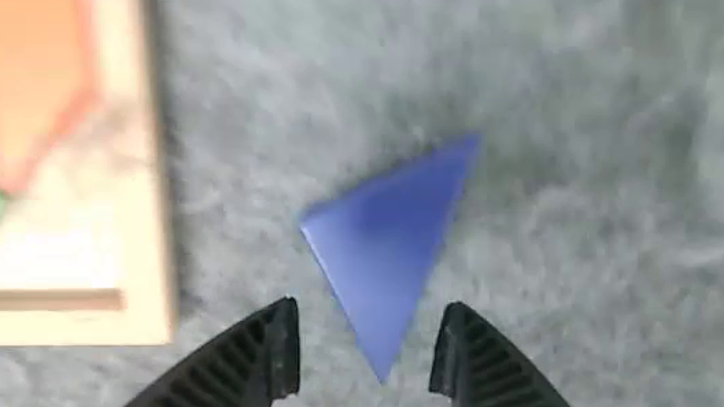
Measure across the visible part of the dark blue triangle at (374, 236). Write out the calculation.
Actual span ≈ 3.4 cm
Edge pixels: (308, 210), (434, 260)
Apparent span = √((434 − 308)² + (260 − 210)²) = 136 px
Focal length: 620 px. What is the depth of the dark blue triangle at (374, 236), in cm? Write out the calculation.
Distance from the camera = focal length × actual span ÷ apparent span = 620 × 3.4 ÷ 136 = 15.5 cm
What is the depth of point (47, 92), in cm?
14.0
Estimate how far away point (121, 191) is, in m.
0.15
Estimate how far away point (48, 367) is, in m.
0.17
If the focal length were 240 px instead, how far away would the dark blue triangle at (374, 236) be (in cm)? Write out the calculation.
Distance from the camera = focal length × actual span ÷ apparent span = 240 × 3.4 ÷ 136 = 6.0 cm
